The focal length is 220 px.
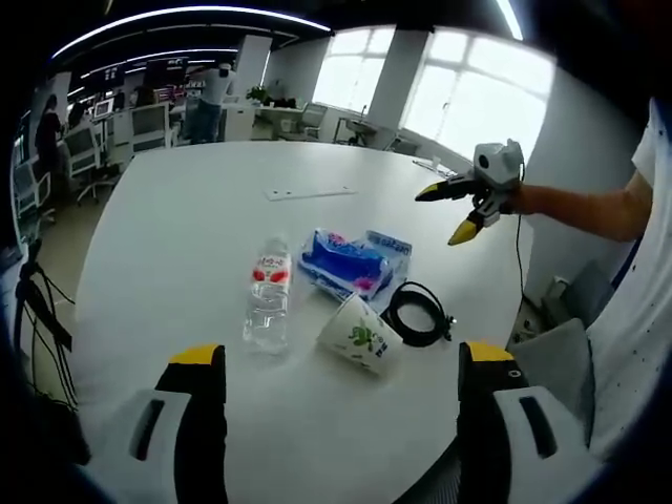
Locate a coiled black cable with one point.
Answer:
(419,312)

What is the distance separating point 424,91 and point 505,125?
1164 millimetres

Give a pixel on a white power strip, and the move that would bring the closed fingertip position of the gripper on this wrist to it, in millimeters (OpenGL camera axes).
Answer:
(311,193), offset (-80, 200, -453)

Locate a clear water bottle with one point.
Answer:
(268, 296)

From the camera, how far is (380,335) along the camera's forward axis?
222 millimetres

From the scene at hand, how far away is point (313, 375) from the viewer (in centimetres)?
22.1

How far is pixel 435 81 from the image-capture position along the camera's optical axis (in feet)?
6.705

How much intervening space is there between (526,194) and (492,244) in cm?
48.7

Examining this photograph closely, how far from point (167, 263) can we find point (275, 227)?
219 millimetres

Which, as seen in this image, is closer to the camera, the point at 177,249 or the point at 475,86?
the point at 177,249

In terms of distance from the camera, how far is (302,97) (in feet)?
13.293

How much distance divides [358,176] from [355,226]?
370 millimetres

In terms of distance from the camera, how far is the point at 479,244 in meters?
0.636

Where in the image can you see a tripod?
[38, 306]

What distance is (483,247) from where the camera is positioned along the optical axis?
62.7cm

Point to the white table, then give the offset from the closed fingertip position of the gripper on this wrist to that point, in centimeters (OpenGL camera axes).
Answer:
[190,221], offset (-29.8, 10.7, -23.7)

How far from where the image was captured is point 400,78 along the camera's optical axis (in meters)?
2.313

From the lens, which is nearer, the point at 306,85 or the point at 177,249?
the point at 177,249

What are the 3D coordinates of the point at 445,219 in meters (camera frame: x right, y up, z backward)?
(0.359, 0.103, -0.705)

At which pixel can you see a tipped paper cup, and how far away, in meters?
(360,337), 0.218 meters

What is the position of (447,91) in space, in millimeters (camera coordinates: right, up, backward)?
(1304, 1947, -1983)

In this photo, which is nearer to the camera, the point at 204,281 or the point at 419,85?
the point at 204,281

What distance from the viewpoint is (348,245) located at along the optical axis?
379mm
